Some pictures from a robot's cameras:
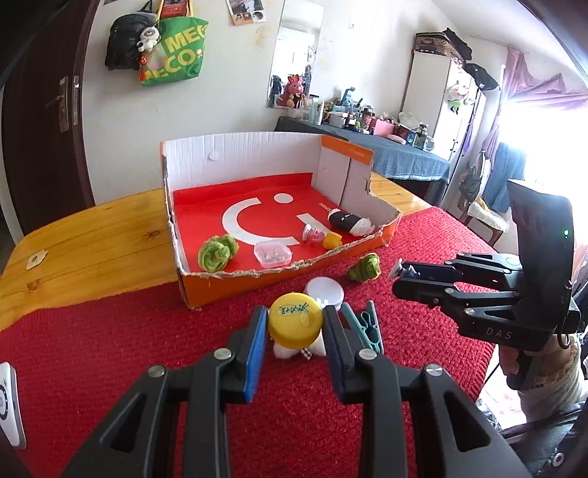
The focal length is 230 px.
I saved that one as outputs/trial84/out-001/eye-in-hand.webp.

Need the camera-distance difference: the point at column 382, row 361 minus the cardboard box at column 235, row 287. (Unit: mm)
-116

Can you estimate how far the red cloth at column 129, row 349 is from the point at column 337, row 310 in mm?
197

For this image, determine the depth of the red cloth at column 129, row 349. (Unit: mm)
141

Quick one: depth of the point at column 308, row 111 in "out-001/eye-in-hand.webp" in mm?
1146

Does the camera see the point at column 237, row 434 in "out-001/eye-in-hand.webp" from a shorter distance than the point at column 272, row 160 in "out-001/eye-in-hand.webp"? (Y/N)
Y.

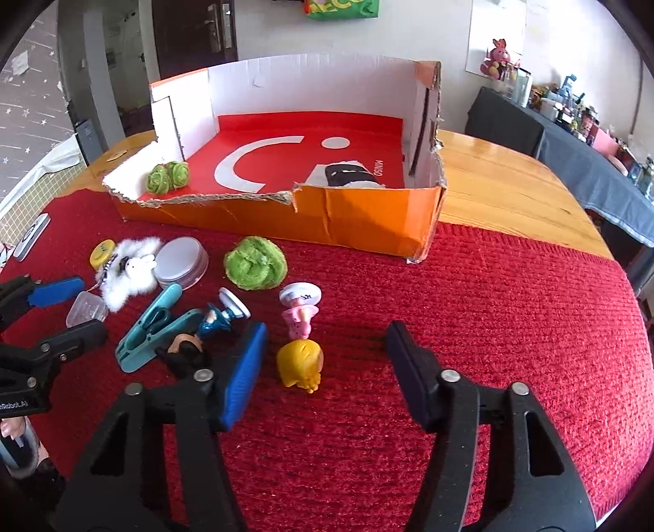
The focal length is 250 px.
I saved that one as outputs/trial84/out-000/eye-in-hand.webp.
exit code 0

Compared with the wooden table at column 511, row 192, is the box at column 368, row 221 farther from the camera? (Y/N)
N.

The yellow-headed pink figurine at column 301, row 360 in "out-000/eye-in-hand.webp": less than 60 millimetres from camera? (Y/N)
N.

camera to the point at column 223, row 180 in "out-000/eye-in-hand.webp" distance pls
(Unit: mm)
220

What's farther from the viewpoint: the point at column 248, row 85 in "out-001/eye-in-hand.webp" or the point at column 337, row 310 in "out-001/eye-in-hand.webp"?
point at column 248, row 85 in "out-001/eye-in-hand.webp"

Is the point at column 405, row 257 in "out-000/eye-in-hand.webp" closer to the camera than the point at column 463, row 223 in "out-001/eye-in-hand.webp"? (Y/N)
Y.

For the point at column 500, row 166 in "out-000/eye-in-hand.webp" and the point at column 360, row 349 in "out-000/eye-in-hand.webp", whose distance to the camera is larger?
point at column 500, row 166 in "out-000/eye-in-hand.webp"

